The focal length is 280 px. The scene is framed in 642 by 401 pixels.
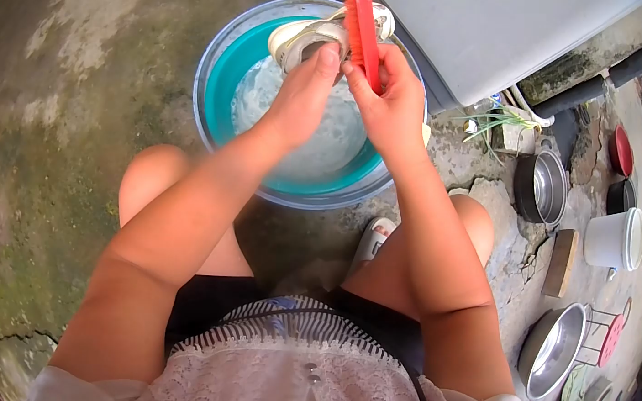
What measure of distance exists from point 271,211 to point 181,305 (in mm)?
388

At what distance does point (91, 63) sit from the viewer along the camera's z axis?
0.709m

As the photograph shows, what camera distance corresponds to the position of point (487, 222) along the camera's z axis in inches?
14.52

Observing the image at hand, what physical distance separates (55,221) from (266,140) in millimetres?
959

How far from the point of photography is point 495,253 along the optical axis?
906 mm

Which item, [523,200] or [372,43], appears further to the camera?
[523,200]

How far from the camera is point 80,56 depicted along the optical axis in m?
0.696

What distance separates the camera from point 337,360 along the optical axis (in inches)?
9.55

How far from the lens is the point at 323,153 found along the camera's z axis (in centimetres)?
52.9

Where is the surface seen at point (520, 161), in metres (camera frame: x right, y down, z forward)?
(0.882, -0.151, 0.995)

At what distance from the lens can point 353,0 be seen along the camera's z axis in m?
0.199

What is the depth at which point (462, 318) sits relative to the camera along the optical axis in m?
0.293

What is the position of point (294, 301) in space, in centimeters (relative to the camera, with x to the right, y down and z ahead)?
(-3.8, 15.7, 41.6)

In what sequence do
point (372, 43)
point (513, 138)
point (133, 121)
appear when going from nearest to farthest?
point (372, 43)
point (133, 121)
point (513, 138)

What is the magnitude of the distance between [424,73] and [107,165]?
1.050 meters

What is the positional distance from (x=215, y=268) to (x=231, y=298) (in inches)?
16.81

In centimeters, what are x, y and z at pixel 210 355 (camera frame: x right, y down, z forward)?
(-9.5, 14.2, 21.2)

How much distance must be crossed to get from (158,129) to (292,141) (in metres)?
0.671

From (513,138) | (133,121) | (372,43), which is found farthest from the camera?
(513,138)

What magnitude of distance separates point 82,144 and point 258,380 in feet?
3.208

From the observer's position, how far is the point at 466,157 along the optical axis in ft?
2.981

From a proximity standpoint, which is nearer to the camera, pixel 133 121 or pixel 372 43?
pixel 372 43
